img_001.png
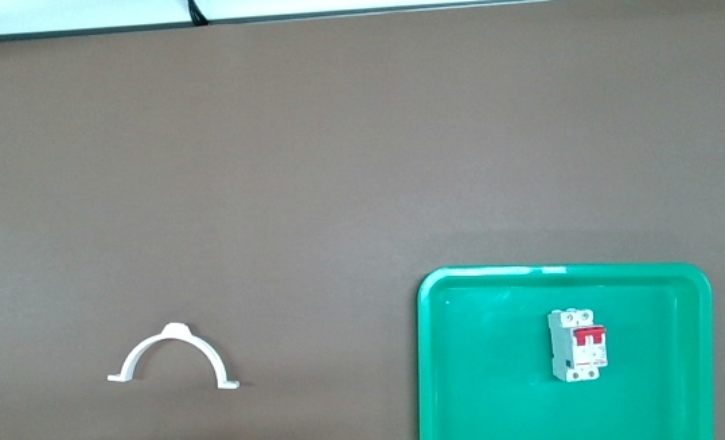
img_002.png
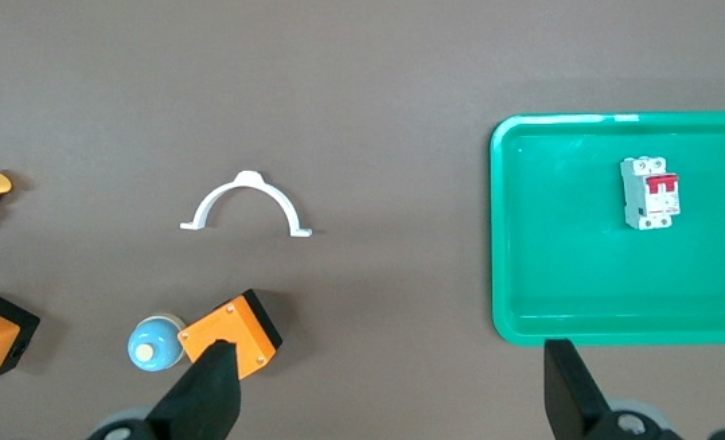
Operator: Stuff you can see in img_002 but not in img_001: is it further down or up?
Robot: Down
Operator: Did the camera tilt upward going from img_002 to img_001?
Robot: Yes
